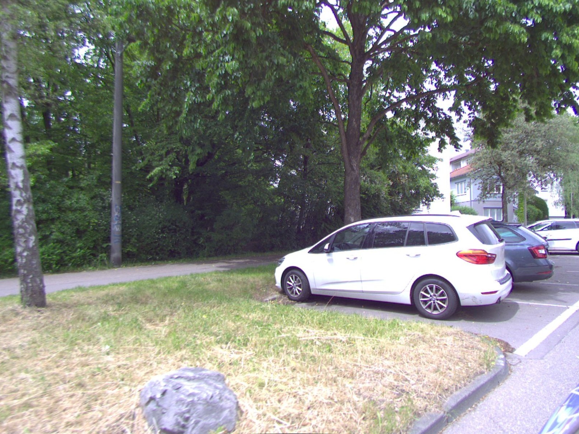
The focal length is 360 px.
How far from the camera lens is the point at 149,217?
1307cm

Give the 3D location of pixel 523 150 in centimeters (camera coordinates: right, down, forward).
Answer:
(1352, -369, 2052)

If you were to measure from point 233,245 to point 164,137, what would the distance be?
5.52 metres

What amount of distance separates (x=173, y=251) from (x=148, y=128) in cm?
529

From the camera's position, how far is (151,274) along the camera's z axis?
32.2ft

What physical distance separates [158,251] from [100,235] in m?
2.14

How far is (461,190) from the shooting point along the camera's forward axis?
149 ft

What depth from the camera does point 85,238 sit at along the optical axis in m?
11.6

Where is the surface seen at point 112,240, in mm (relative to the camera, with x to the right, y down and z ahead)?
(-5711, 730, 11681)

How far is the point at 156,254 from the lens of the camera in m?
13.3

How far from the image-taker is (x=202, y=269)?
423 inches

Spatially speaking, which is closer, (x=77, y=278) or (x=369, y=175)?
(x=77, y=278)

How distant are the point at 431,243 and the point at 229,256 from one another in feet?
33.0

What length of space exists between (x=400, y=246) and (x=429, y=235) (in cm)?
50

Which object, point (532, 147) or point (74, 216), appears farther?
point (532, 147)

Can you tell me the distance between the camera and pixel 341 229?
6883 mm

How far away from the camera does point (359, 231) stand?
8089 mm

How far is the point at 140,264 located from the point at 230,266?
3.28m

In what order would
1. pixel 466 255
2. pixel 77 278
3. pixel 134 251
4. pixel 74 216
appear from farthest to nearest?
1. pixel 134 251
2. pixel 74 216
3. pixel 77 278
4. pixel 466 255

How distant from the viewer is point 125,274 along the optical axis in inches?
384

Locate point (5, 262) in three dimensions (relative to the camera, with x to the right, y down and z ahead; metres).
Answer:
(-7.96, 1.21, 10.20)

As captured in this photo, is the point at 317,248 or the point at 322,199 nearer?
the point at 317,248

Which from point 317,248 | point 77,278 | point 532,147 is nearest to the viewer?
point 317,248
